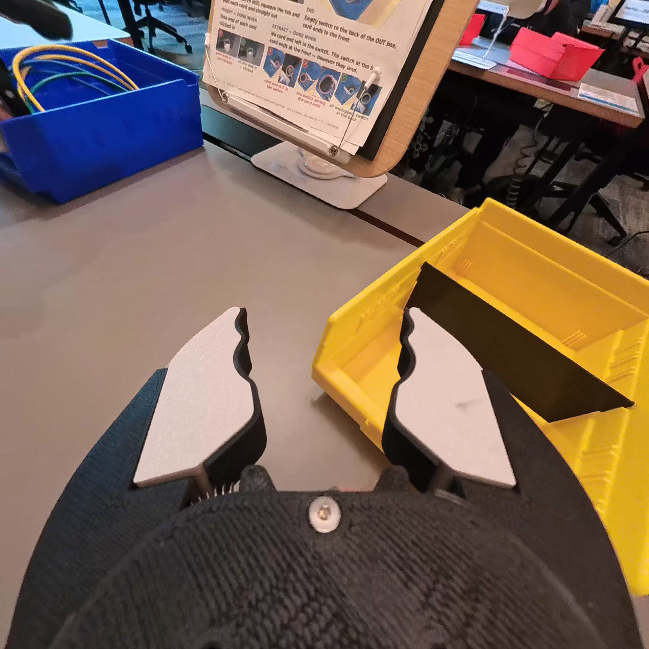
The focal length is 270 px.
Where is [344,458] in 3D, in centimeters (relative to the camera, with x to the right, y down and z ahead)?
(1.7, 11.8, 23.9)

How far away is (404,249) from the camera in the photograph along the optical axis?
1.362 ft

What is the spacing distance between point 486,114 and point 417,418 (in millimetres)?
1691

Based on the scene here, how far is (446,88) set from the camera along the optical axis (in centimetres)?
126.1

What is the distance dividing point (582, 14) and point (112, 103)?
221.0 centimetres

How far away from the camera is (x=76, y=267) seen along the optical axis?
0.318 metres

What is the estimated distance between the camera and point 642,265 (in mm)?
1731

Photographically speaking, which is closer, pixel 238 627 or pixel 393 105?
pixel 238 627

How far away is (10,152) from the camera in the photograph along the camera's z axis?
30.0 cm

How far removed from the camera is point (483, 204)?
32.9 cm

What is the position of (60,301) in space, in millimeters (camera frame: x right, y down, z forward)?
(-281, -24, 289)

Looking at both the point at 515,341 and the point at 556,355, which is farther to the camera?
the point at 515,341

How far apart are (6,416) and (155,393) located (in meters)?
0.263

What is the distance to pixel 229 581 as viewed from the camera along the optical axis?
0.042 meters

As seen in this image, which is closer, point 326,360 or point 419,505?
point 419,505

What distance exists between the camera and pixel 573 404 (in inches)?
9.58

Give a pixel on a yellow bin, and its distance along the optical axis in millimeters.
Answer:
(351, 386), 223 millimeters

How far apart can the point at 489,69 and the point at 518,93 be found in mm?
171
